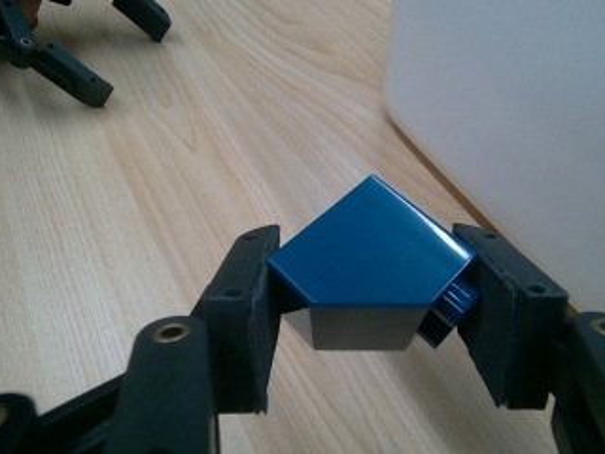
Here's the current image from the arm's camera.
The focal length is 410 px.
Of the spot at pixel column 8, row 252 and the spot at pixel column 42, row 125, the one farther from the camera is the spot at pixel column 42, row 125.
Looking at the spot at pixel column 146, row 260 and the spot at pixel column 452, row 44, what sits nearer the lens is the spot at pixel column 452, row 44.
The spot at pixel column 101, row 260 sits 20.8 cm from the camera.
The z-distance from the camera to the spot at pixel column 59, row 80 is 25.7 cm.
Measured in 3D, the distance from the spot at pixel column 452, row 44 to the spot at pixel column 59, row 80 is 22.7 cm.
